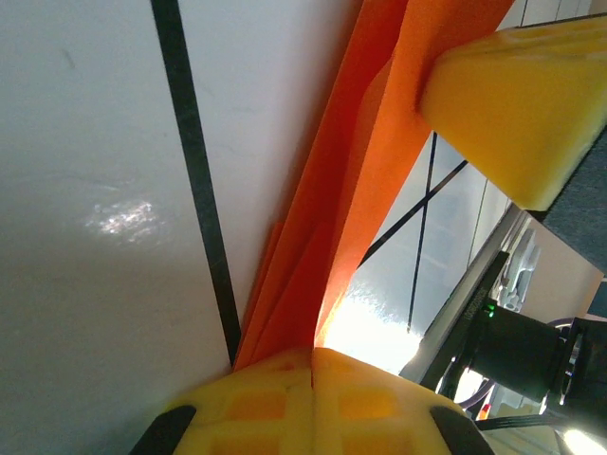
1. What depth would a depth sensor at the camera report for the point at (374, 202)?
10.3 cm.
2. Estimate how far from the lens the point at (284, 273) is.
8.1 cm.
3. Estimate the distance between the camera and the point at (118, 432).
6.1 cm.
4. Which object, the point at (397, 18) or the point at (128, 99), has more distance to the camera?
The point at (397, 18).
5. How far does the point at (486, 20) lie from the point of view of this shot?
10.3 cm.
